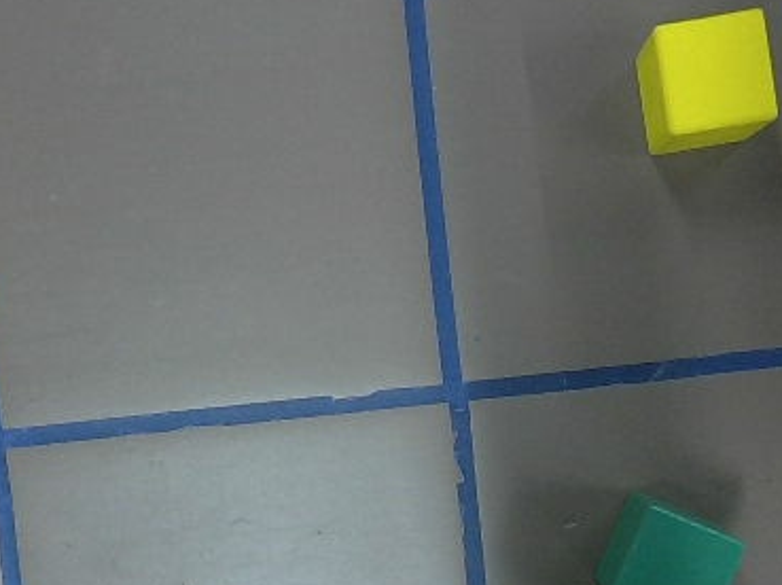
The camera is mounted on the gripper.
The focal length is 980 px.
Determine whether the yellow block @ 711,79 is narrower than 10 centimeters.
yes

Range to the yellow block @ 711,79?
44.5 centimeters

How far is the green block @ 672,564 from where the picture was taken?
46.0 centimeters

